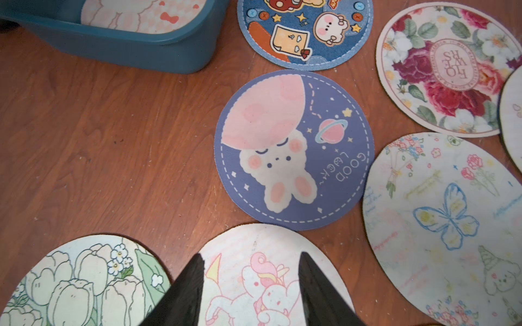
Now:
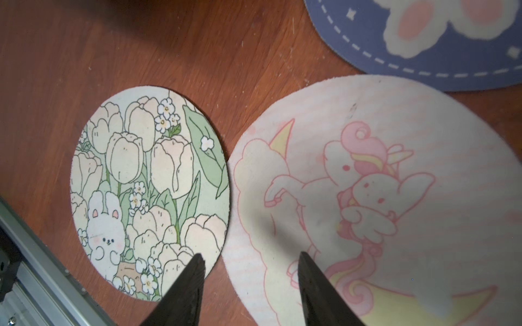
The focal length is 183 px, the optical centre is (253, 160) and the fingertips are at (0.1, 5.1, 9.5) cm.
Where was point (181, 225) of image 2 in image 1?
out of view
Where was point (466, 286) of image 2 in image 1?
out of view
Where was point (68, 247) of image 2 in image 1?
out of view
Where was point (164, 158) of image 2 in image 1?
[116, 299]
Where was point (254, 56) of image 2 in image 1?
[191, 209]
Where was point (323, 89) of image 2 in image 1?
[237, 232]
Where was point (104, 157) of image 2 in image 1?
[46, 309]
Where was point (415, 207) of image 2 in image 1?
[296, 303]
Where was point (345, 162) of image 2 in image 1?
[255, 280]
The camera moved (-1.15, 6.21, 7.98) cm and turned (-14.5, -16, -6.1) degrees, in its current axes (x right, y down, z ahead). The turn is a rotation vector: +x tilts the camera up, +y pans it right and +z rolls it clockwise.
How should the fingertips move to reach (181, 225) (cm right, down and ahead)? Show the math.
In image 1: out of view, so can't triangulate
Depth by eye: about 14.9 cm
Right of the camera: about -5.8 cm
Down from the camera: about 4.9 cm
From the fingertips = (right, down, depth) - fingertips = (-5.8, 4.9, 14.9) - (0.1, 5.1, 9.5) = (-5.9, -0.2, 5.4) cm
If I closed now, would that point be between the fingertips? no
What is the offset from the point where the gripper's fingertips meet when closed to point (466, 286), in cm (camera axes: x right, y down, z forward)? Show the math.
In image 1: out of view, so can't triangulate
Depth by eye: about 9.8 cm
Right of the camera: about 11.5 cm
Down from the camera: about 6.3 cm
From the fingertips = (right, down, depth) - fingertips = (11.5, 6.3, 9.8) - (0.1, 5.1, 9.5) = (11.4, 1.2, 0.3) cm
If I closed now, would that point be between the fingertips? no
